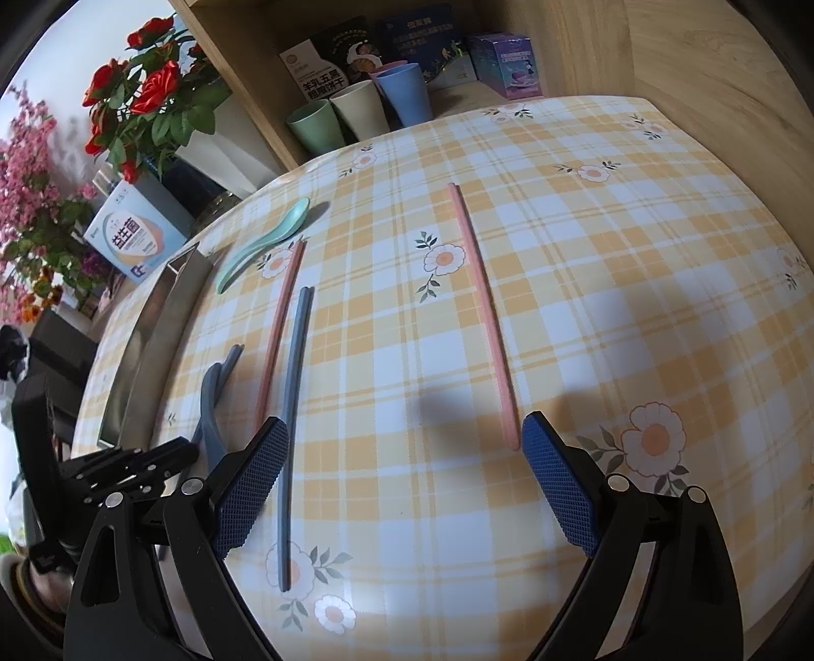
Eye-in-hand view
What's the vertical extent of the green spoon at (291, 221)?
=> about 19 mm
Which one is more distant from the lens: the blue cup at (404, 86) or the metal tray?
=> the blue cup
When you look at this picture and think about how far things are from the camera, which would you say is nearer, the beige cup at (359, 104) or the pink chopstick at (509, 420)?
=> the pink chopstick
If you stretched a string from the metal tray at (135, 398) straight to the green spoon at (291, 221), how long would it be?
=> about 254 mm
